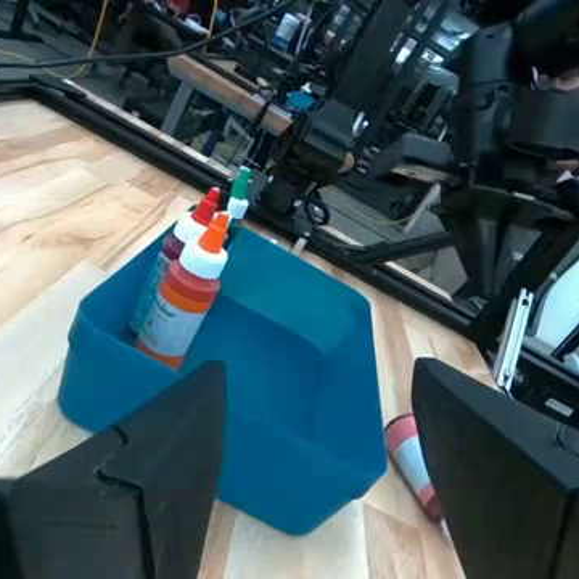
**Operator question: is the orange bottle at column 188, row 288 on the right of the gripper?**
no

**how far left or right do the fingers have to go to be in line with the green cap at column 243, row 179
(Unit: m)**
0.039 meters to the left

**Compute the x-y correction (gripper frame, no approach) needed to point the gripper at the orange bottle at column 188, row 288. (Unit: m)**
0.065 meters to the left, 0.051 meters down

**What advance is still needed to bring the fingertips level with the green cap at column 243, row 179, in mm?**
348 millimeters

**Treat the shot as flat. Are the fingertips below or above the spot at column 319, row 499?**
above

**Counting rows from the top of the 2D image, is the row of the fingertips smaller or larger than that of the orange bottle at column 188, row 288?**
larger

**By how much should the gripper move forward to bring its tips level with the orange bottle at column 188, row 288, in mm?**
207 millimeters

